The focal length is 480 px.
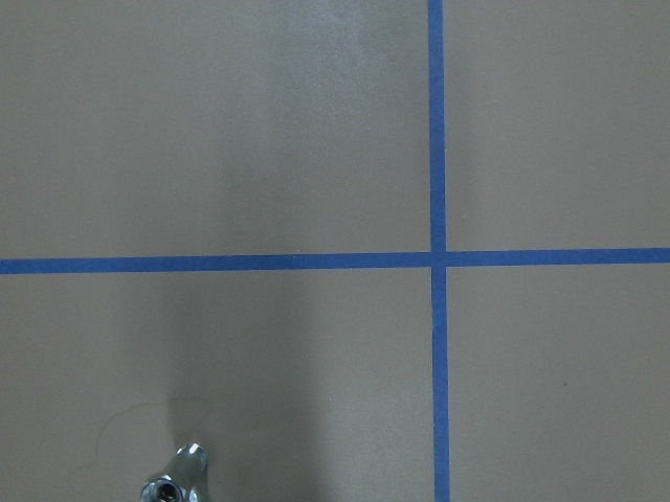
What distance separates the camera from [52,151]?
327 millimetres

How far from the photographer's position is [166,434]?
0.33 meters

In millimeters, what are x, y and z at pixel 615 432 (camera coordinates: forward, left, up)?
(321, -186, -123)

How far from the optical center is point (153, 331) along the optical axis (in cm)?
32.5

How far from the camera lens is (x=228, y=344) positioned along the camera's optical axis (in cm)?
32.5

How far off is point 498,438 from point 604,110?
0.23 metres

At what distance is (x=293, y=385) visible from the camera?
32.4 cm

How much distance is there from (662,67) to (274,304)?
0.999 ft

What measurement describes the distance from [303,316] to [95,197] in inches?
6.37

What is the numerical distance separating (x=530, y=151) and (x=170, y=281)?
257 mm

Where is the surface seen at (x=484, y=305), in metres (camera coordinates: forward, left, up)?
(0.322, -0.099, -0.038)

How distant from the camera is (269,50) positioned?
0.33 metres

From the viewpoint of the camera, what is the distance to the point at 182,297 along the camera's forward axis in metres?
0.33

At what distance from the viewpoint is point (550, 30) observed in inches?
12.71

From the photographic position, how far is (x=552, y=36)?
0.32 metres

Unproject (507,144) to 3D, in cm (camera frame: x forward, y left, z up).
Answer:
(32.3, -11.5, 7.0)

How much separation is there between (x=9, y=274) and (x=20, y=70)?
139 mm

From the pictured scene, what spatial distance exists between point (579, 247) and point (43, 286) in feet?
1.19
